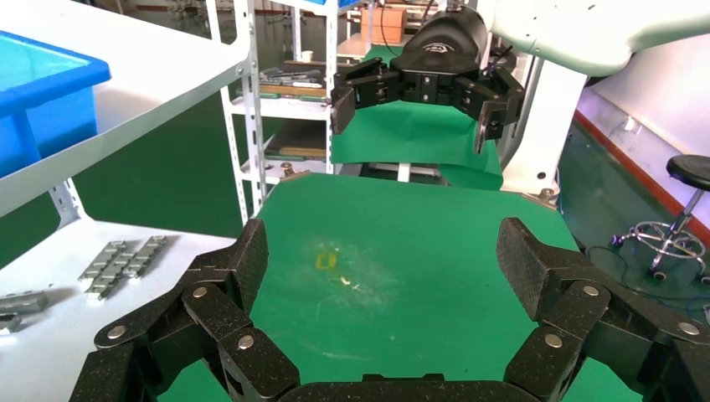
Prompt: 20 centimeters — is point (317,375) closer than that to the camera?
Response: No

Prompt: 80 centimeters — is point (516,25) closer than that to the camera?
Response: Yes

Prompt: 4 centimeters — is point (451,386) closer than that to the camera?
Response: No

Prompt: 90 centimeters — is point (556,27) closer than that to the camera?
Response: Yes

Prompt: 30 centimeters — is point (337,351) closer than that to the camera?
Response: No

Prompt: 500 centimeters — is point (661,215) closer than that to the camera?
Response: Yes

